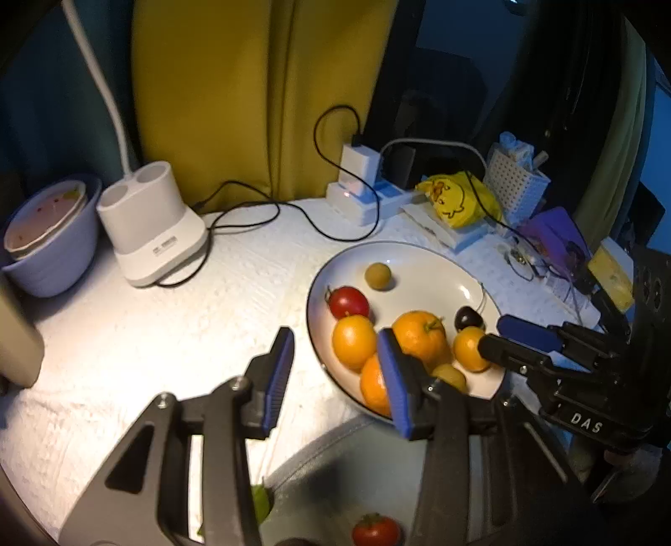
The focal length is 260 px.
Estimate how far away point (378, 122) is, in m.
0.34
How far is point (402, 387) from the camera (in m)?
0.07
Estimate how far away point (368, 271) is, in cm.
22.7
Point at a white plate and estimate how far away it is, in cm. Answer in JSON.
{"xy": [420, 261], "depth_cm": 25.0}
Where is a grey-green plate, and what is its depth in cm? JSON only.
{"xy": [336, 483], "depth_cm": 12.0}
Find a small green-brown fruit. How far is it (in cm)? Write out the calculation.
Pixel: (378, 275)
Endpoints: (378, 262), (378, 291)
Apparent size = 291 - 262 = 29 px
Actual size ≈ 2.6 cm
Distance = focal length · actual size / apparent size = 260 · 2.6 / 29 = 23.3 cm
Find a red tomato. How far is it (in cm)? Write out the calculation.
Pixel: (348, 301)
Endpoints: (327, 303), (368, 302)
Apparent size = √((368 - 327)² + (303 - 302)²) = 41 px
Actual size ≈ 3.1 cm
Distance = focal length · actual size / apparent size = 260 · 3.1 / 41 = 19.7 cm
